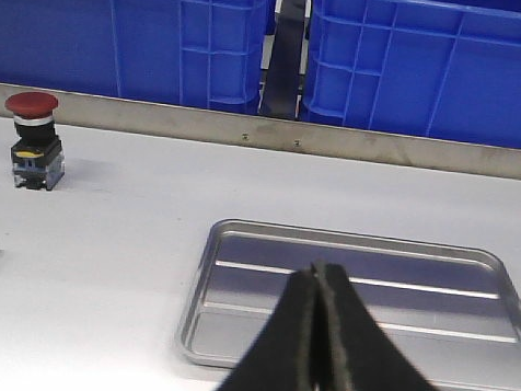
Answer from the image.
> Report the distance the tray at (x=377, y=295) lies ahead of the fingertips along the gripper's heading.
23.8 cm.
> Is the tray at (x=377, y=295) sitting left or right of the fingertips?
Right.
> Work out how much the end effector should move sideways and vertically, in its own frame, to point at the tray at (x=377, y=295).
Right: 4.6 cm / down: 15.9 cm.
